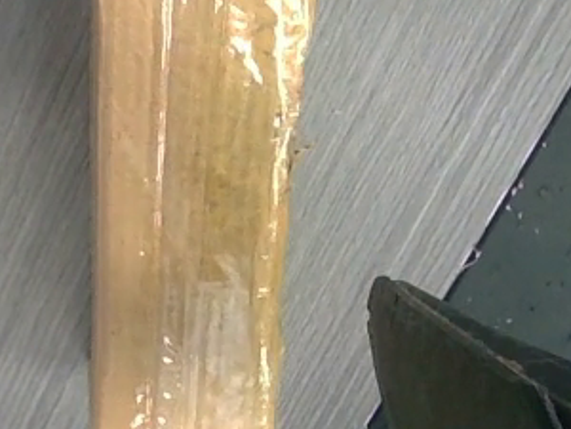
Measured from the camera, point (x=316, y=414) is 32.8 centimeters away.
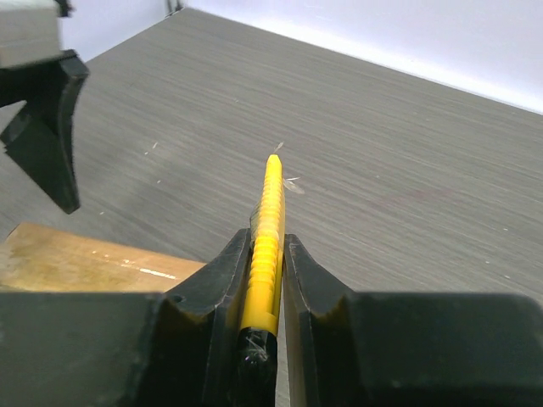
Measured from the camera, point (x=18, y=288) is 22.2 centimeters away.
